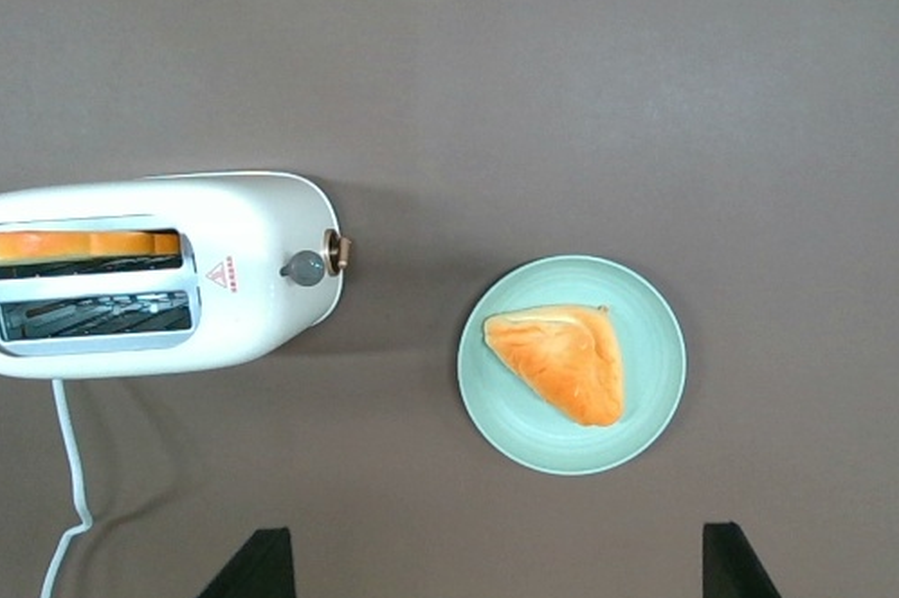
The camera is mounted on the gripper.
Q: With depth held fixed, what translation aligns the gripper with the toaster button at x=303, y=265? No need to be exact.
A: 6 inches to the left, 1 inch up
Q: How far is it, along the gripper's heading, from the fingertips to the toaster button at x=303, y=265? No need to be exact.
A: 12 inches
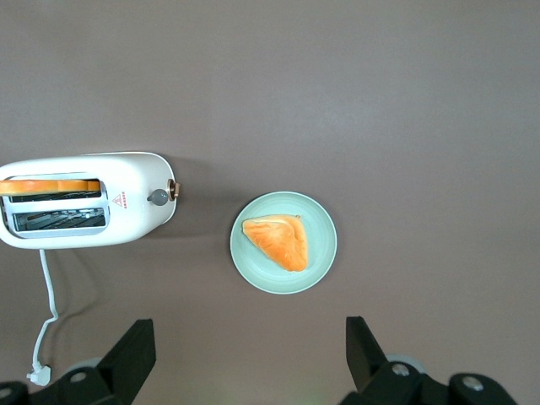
Q: With depth held fixed, what translation aligns the gripper with the grey toaster button at x=158, y=198? No need to be exact.
A: 6 inches to the left, 1 inch up
Q: How far is it, along the gripper's heading, from the fingertips to the grey toaster button at x=158, y=198? No need to be exact.
A: 12 inches
